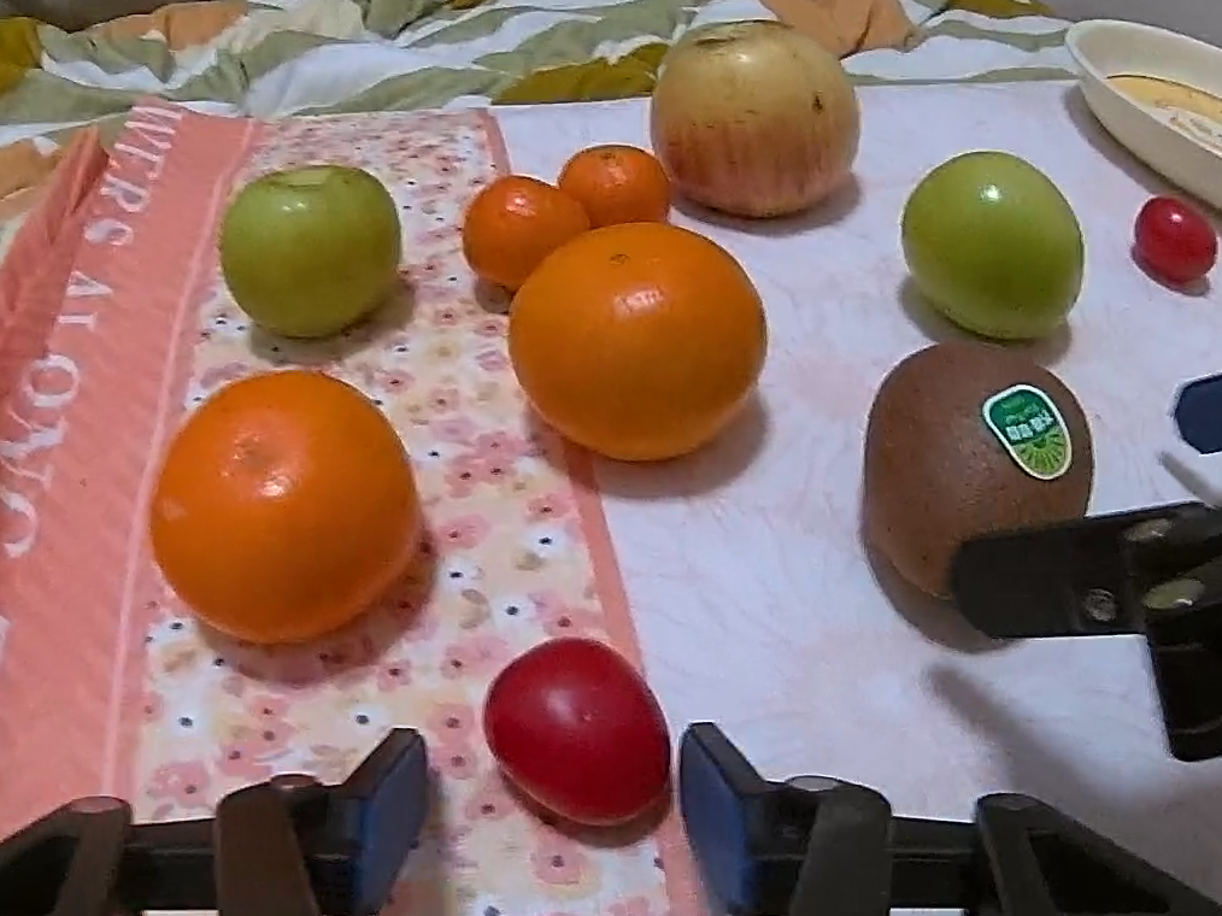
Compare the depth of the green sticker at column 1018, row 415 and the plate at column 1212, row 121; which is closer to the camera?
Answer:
the green sticker
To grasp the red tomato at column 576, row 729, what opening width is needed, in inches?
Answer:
1.1 in
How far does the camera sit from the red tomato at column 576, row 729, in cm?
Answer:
15.0 cm
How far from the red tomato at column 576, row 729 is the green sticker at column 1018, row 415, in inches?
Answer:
4.2 in
